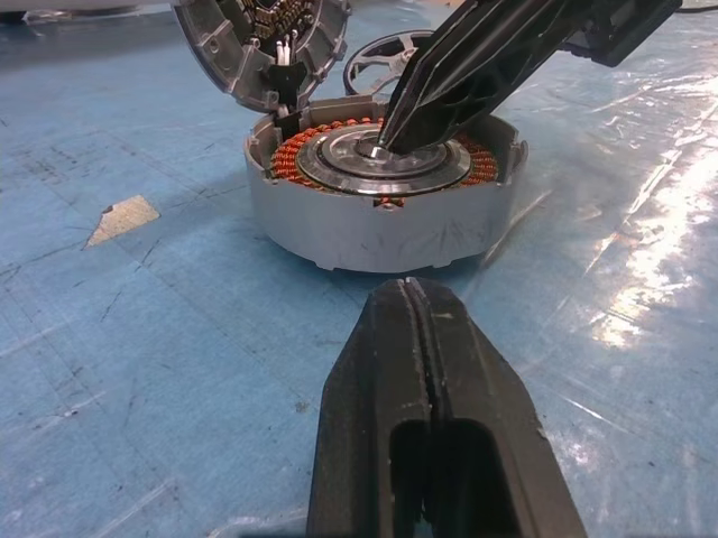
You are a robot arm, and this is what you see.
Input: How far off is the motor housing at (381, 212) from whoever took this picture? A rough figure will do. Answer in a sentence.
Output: The motor housing at (381, 212) lies at roughly 12cm from the camera.
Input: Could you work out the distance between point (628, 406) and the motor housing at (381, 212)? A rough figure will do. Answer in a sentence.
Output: As the crow flies, point (628, 406) to the motor housing at (381, 212) is 8cm.
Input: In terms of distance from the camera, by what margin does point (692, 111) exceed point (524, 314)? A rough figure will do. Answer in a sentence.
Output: In this image, point (692, 111) is behind point (524, 314) by roughly 14cm.
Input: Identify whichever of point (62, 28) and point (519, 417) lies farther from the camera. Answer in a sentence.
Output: Checking point (62, 28) against point (519, 417), the farther from the camera turns out to be point (62, 28).
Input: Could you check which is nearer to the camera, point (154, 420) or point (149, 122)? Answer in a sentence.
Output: Of point (149, 122) and point (154, 420), the one nearer the lens is point (154, 420).
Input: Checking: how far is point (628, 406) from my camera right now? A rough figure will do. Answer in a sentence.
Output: Measured from the camera, point (628, 406) is 10cm away.
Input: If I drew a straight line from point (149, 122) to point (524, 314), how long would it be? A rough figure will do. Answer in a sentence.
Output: Point (524, 314) lies at a distance from point (149, 122) of about 24cm.
